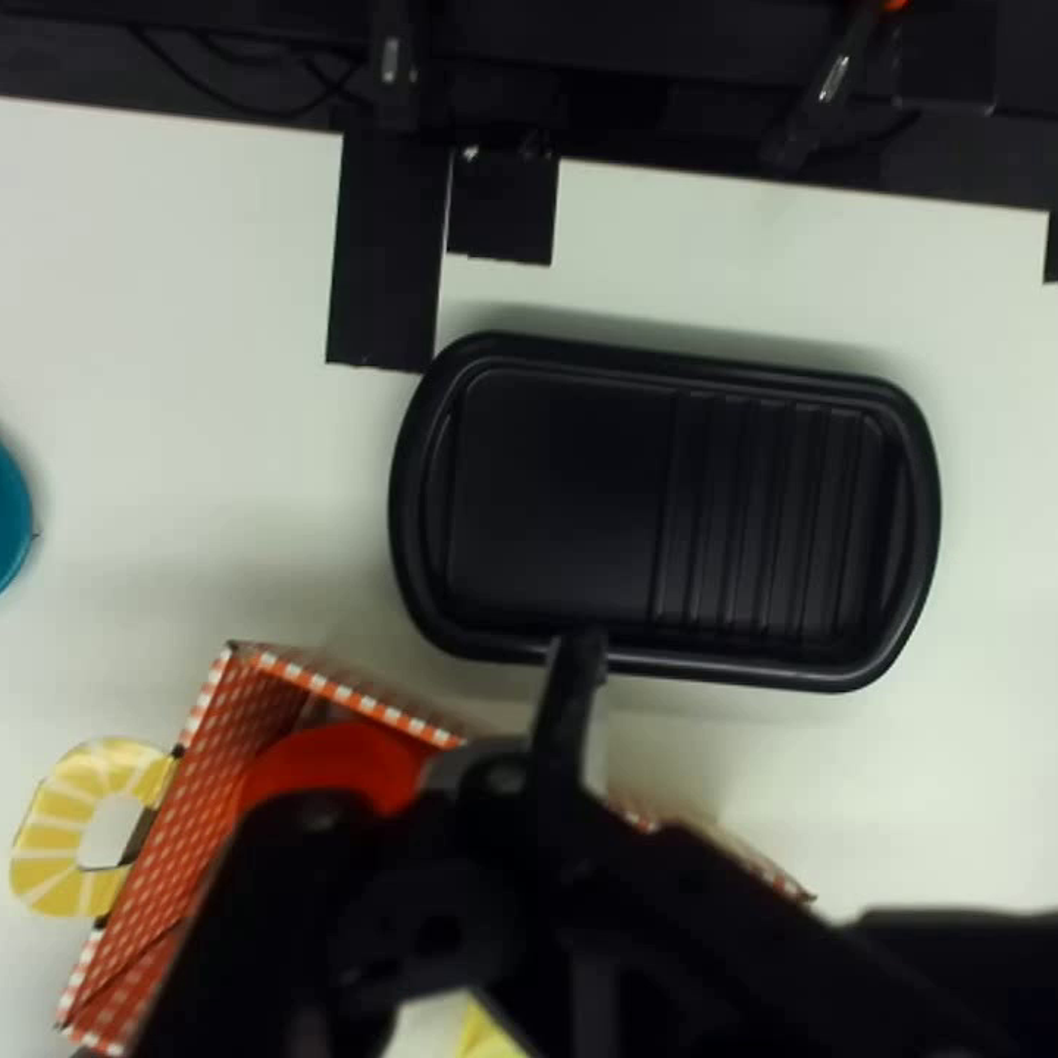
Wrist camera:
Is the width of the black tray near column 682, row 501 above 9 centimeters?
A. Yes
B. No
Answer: A
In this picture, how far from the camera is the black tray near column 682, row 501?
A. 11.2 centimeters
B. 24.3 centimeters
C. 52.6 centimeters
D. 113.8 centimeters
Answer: C
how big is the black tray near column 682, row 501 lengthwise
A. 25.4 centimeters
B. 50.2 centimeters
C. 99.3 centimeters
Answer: A
